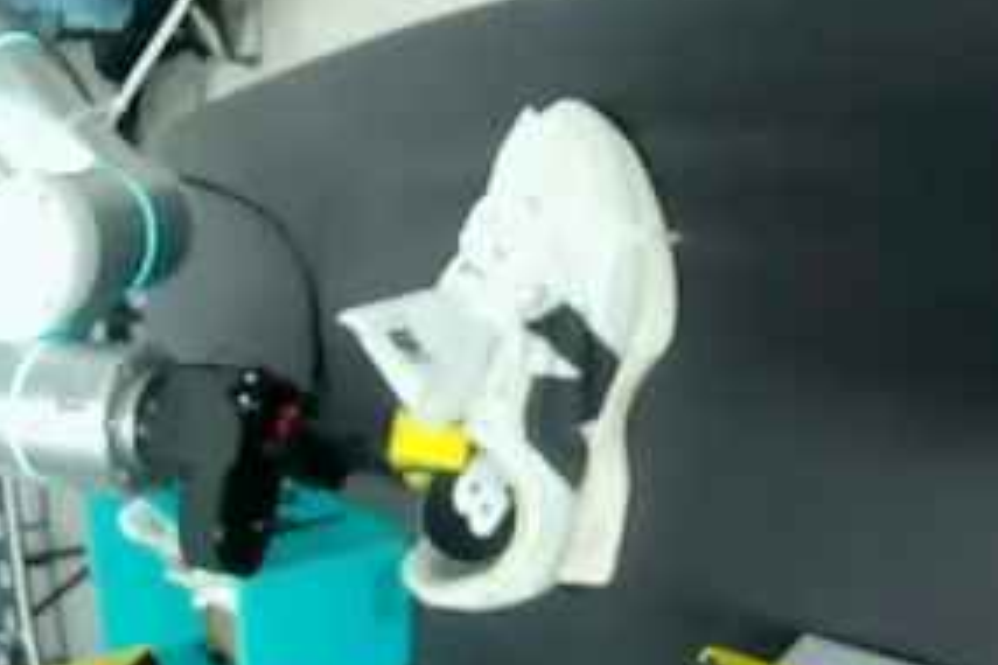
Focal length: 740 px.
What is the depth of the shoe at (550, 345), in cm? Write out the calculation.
Physical size ≈ 27.4 cm
Endpoints: (522, 598), (578, 104)
Size in pixels = √((578 - 522)² + (598 - 104)²) = 497 px
Distance from the camera = focal length × physical size / size in pixels = 740 × 27.4 / 497 = 40.8 cm
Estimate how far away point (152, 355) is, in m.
0.429
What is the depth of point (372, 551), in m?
0.549
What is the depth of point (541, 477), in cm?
37.5
